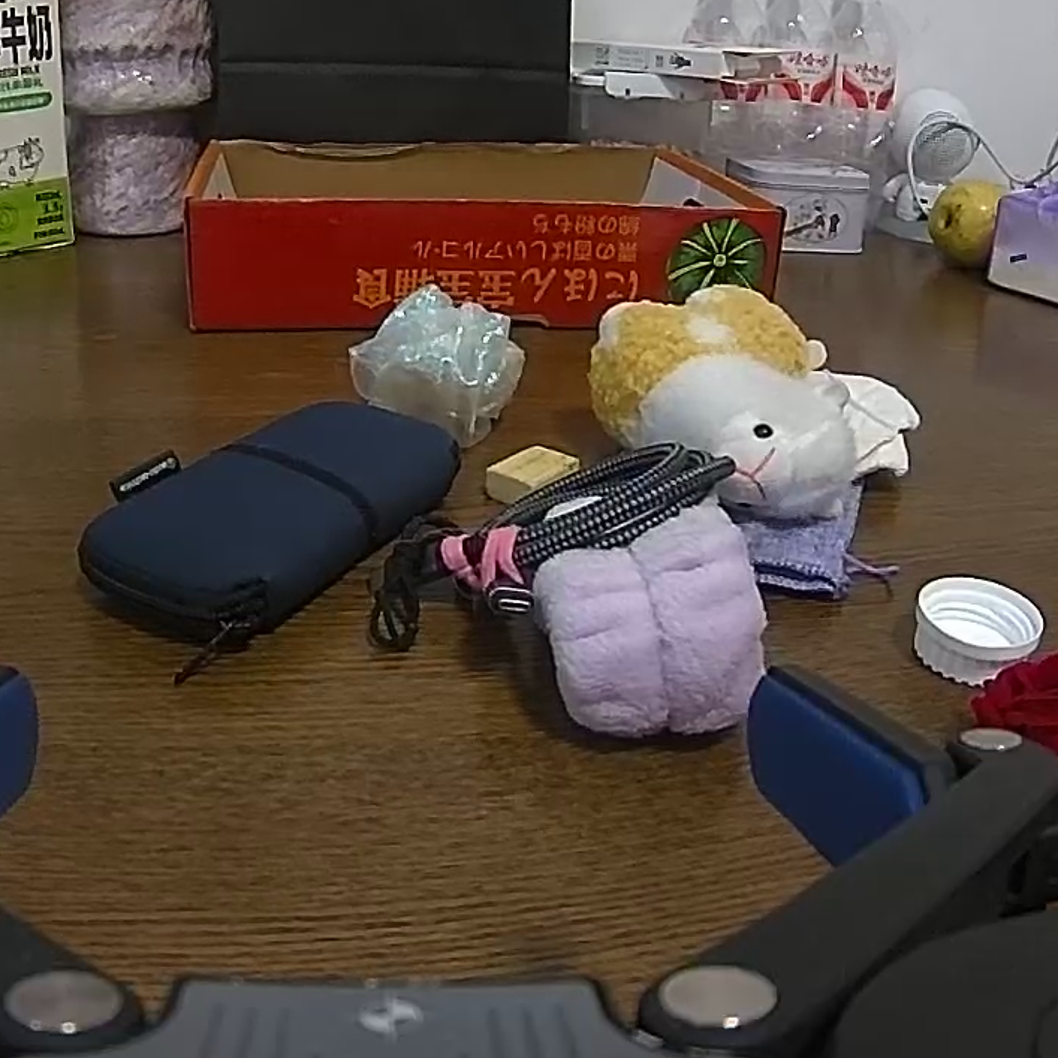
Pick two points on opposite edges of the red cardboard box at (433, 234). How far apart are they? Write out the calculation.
Real size ≈ 32.1 cm
Edge pixels: (186, 234), (780, 234)
Size in pixels = 780 - 186 = 594 px
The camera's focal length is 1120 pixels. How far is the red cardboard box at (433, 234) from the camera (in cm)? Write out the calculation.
Depth = focal length × real size / size in pixels = 1120 × 32.1 / 594 = 60.5 cm
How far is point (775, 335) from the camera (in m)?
0.43
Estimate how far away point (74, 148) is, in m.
0.79
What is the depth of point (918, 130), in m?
0.85
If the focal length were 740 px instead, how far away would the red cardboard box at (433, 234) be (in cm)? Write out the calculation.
Depth = focal length × real size / size in pixels = 740 × 32.1 / 594 = 40.0 cm
